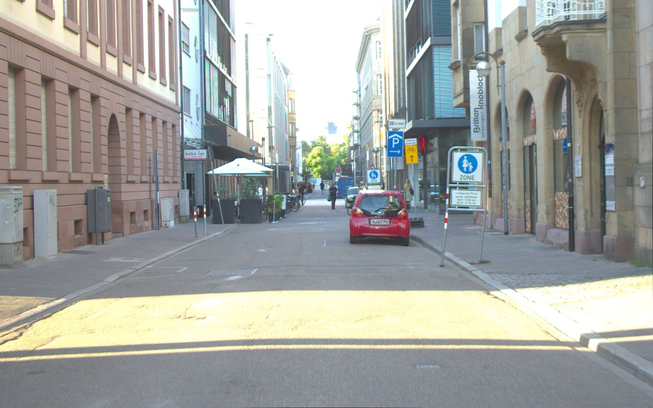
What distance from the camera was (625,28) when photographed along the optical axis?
1991 centimetres

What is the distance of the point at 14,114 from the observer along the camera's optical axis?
22912mm

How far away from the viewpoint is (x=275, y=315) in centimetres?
1417

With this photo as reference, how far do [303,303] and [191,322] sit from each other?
85.2 inches

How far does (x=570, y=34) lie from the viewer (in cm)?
2062

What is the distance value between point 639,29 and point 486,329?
29.5 ft

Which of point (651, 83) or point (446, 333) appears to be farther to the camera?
point (651, 83)

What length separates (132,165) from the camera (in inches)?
1415

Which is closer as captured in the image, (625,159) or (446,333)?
(446,333)

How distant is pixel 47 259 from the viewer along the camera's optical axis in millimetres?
24537

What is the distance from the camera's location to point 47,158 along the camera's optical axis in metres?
25.4

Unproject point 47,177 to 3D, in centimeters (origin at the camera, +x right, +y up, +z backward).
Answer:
(-604, 48, -2541)

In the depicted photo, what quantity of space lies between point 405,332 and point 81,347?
135 inches

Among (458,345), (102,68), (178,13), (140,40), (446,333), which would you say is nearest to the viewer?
(458,345)

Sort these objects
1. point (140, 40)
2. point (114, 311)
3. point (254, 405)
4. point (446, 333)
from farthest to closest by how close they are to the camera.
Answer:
point (140, 40)
point (114, 311)
point (446, 333)
point (254, 405)

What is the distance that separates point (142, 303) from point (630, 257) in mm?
8577

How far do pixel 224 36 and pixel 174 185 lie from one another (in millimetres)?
21219

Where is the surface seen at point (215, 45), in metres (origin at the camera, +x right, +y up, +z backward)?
(-5.56, 7.81, -59.36)

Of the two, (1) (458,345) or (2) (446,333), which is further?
(2) (446,333)

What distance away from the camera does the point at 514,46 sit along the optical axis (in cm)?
3382

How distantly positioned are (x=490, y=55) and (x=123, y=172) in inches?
468

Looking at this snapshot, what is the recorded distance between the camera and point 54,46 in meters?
26.0

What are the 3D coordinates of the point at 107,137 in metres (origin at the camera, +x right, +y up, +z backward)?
(-6.11, 1.73, -32.79)
